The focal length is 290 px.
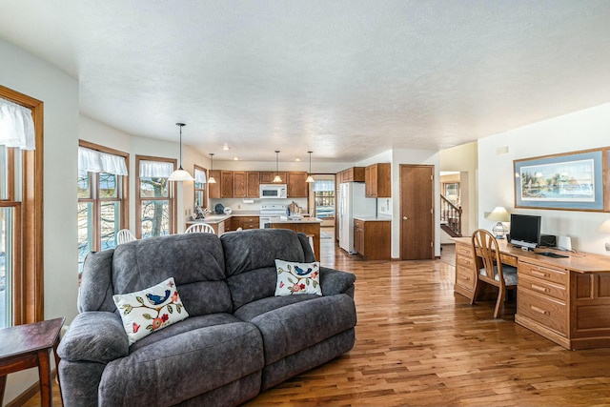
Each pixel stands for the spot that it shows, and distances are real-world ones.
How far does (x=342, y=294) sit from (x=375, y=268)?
10.7 ft

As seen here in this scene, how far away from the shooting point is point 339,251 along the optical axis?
7.64 meters

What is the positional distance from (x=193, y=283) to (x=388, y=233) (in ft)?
15.8

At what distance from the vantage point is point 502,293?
3.41m

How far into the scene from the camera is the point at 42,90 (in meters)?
2.25

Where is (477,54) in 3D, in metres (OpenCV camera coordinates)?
(1.29, -1.12, 2.15)

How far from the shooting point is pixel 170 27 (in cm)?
181

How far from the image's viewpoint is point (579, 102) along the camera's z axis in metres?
3.16

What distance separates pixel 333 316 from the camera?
7.98 ft

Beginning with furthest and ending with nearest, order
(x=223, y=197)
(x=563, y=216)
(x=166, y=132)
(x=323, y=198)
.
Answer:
1. (x=323, y=198)
2. (x=223, y=197)
3. (x=166, y=132)
4. (x=563, y=216)

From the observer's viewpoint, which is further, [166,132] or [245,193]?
[245,193]

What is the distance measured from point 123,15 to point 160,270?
5.92 feet

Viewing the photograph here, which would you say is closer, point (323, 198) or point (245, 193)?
point (245, 193)

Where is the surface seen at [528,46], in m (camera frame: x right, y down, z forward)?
(1.58, -1.11, 2.03)

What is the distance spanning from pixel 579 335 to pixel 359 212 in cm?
493

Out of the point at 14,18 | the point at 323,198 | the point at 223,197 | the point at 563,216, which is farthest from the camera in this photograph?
the point at 323,198

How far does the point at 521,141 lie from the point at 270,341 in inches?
178

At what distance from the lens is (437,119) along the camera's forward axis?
3.92 metres

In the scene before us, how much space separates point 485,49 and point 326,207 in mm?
9540

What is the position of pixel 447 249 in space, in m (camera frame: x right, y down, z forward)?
(3.89, 1.25, 7.82)

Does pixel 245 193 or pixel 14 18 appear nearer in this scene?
pixel 14 18

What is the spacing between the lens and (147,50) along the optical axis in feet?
6.89

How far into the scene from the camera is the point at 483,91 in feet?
9.41
